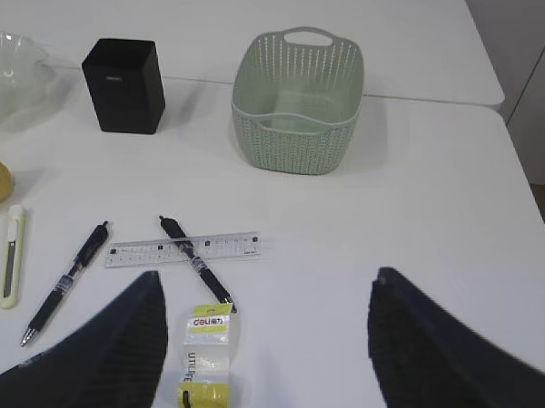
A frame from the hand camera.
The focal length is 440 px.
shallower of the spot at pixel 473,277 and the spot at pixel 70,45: The spot at pixel 473,277
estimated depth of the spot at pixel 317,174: 556 millimeters
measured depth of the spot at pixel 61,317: 423 millimeters
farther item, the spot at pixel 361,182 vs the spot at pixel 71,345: The spot at pixel 361,182
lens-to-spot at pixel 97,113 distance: 587 millimeters
